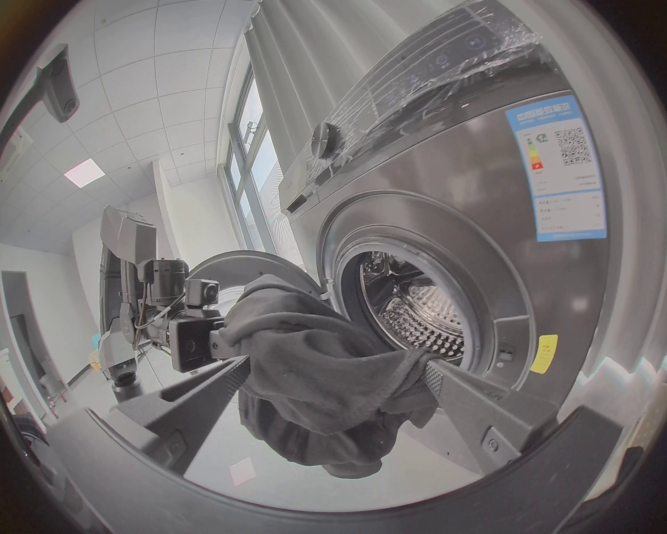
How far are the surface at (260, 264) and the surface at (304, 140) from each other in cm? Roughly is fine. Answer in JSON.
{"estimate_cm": 83}
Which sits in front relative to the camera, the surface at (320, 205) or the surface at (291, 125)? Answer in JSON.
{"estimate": "surface at (320, 205)"}
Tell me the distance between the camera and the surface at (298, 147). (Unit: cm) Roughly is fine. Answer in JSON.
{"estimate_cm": 92}
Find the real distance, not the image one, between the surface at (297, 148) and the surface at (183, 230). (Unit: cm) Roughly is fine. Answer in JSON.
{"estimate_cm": 324}
